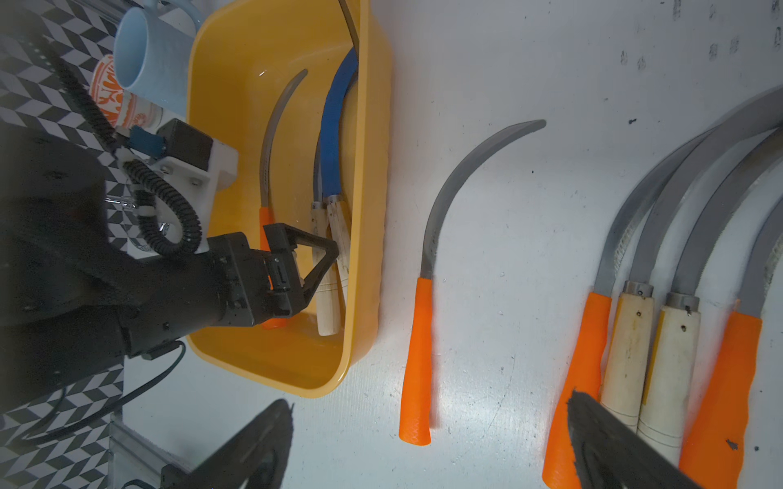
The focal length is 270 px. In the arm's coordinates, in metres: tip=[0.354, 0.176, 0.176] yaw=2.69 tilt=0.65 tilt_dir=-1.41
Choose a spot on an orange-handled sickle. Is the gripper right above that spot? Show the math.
Orange-handled sickle: pixel (417, 384)
Spot straight below the gripper: (477, 322)
Error right in the picture ~ -0.051 m
Error up in the picture ~ -0.054 m
Picture right, in the arm's axes = (cos(yaw), sin(yaw)) = (cos(2.69), sin(2.69)) = (-0.900, 0.436)
Picture up, in the arm's axes = (-sin(yaw), cos(yaw)) = (-0.436, -0.900)
Move = error right * picture right + error up * picture up = -0.051 * (-0.900, 0.436) + (-0.054) * (-0.436, -0.900) = (0.069, 0.026) m
Target = tip + move = (0.354, 0.176) + (0.069, 0.026) = (0.423, 0.202) m
Length of the move = sqrt(0.069**2 + 0.026**2) = 0.074 m
Lined up (within 0.02 m)? 0.074 >= 0.02, so no
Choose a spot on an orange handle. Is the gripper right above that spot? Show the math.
Orange handle: pixel (583, 379)
Spot straight below the gripper: (477, 322)
Error right in the picture ~ 0.075 m
Error up in the picture ~ -0.031 m
Picture right, in the arm's axes = (cos(yaw), sin(yaw)) = (cos(2.69), sin(2.69)) = (-0.900, 0.436)
Picture up, in the arm's axes = (-sin(yaw), cos(yaw)) = (-0.436, -0.900)
Move = error right * picture right + error up * picture up = 0.075 * (-0.900, 0.436) + (-0.031) * (-0.436, -0.900) = (-0.054, 0.061) m
Target = tip + move = (0.354, 0.176) + (-0.054, 0.061) = (0.300, 0.237) m
Length of the move = sqrt((-0.054)**2 + 0.061**2) = 0.081 m
Lined up (within 0.02 m)? 0.081 >= 0.02, so no
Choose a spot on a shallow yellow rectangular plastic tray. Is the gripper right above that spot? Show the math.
Shallow yellow rectangular plastic tray: pixel (259, 39)
Spot straight below the gripper: (477, 322)
Error right in the picture ~ -0.236 m
Error up in the picture ~ 0.287 m
Picture right, in the arm's axes = (cos(yaw), sin(yaw)) = (cos(2.69), sin(2.69)) = (-0.900, 0.436)
Picture up, in the arm's axes = (-sin(yaw), cos(yaw)) = (-0.436, -0.900)
Move = error right * picture right + error up * picture up = -0.236 * (-0.900, 0.436) + 0.287 * (-0.436, -0.900) = (0.087, -0.361) m
Target = tip + move = (0.354, 0.176) + (0.087, -0.361) = (0.441, -0.185) m
Length of the move = sqrt(0.087**2 + (-0.361)**2) = 0.371 m
Lined up (within 0.02 m)? 0.371 >= 0.02, so no
